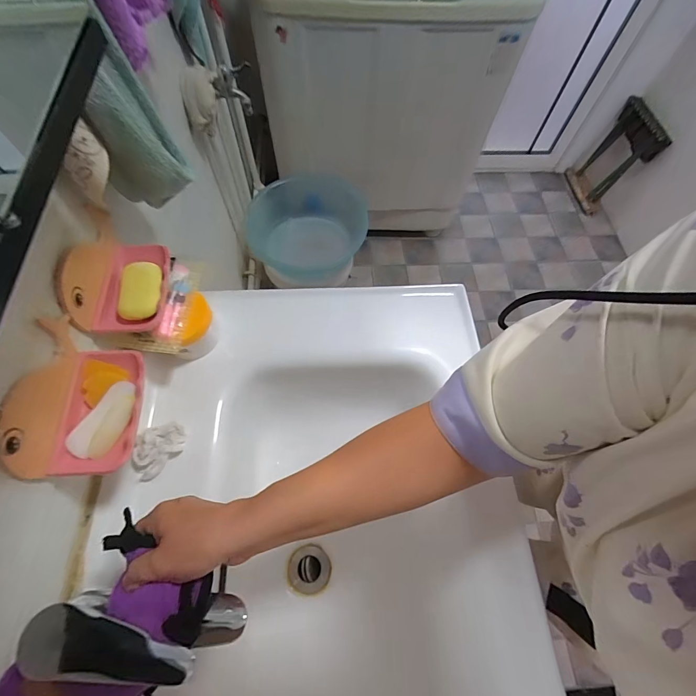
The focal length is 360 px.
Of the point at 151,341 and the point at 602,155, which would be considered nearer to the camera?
the point at 151,341

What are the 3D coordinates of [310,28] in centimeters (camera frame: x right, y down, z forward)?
(-9.5, -81.3, 90.9)

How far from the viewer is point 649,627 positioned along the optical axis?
0.205 metres

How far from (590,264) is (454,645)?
1526mm

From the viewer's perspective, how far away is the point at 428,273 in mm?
1489

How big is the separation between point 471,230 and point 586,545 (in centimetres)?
148.3

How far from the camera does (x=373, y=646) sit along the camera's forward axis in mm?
467

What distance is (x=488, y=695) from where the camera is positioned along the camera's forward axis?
1.396 feet

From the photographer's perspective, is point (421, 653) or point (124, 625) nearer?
point (124, 625)

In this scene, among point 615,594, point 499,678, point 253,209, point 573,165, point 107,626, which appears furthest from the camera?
point 573,165

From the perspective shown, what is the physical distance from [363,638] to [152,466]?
0.354 meters

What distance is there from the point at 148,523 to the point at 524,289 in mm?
1499

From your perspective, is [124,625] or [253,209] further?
[253,209]

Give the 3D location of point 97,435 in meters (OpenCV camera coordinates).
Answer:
(-0.248, 0.086, 0.354)

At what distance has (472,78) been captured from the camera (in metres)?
0.955

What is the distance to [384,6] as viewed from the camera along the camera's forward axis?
852 mm

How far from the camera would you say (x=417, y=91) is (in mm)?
895

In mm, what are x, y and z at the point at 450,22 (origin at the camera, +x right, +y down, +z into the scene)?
(249, -789, 868)

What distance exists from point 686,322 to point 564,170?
190.3cm

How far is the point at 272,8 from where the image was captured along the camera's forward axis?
826 millimetres

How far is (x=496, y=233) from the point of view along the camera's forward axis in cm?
154.4

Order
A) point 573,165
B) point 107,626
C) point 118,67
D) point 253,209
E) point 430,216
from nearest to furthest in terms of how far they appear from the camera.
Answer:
1. point 107,626
2. point 118,67
3. point 253,209
4. point 430,216
5. point 573,165

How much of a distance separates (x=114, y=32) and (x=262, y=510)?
1.409 ft
